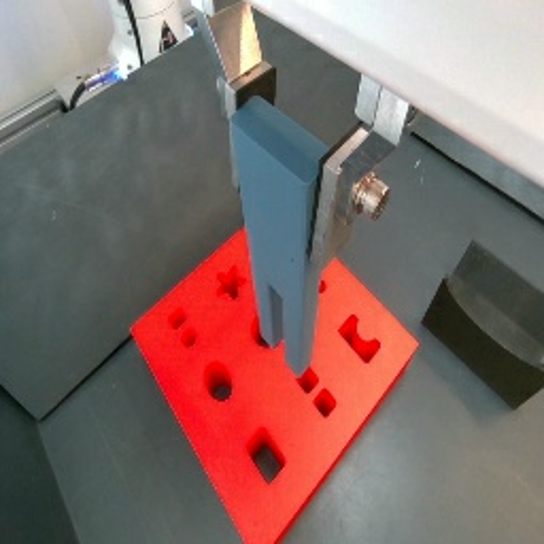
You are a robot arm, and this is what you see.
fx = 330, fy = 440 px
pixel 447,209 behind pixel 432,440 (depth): 0.15m
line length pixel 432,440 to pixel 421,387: 0.05m
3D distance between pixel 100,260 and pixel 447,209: 0.49m
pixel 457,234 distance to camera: 0.48m
